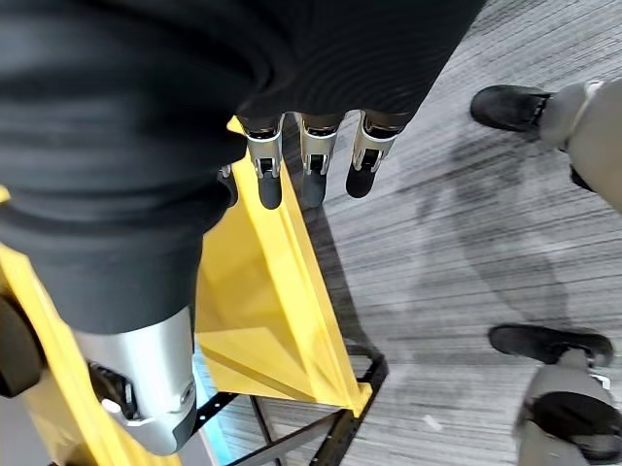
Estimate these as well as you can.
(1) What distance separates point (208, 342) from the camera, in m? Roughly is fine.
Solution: The camera is 0.80 m from point (208, 342).
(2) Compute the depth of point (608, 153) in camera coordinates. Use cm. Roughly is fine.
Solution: Point (608, 153) sits about 27 cm away.
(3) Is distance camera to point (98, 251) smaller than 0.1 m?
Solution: yes
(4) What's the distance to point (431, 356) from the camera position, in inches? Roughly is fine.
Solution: I'd say 26 in.
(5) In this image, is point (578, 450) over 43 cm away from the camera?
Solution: no
